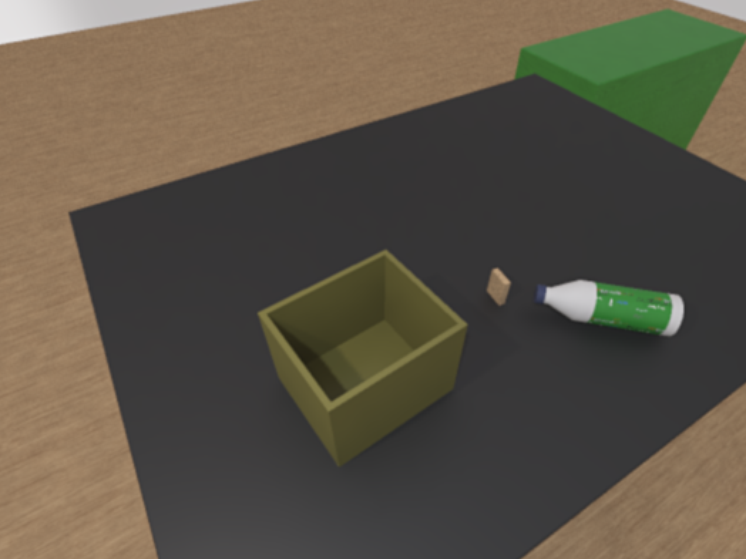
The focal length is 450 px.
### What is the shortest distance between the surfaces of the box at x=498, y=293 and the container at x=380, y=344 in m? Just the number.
0.167

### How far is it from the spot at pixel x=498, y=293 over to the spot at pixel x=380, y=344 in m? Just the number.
0.214

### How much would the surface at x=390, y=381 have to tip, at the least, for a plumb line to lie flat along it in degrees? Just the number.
1

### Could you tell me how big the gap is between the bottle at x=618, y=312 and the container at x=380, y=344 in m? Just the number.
0.196

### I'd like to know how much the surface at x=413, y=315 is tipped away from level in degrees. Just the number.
90

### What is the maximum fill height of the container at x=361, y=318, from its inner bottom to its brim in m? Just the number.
0.139

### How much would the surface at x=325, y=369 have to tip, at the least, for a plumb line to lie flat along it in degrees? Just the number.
90

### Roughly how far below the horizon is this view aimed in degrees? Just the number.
46

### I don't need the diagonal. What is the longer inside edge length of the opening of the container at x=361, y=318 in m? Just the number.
0.177

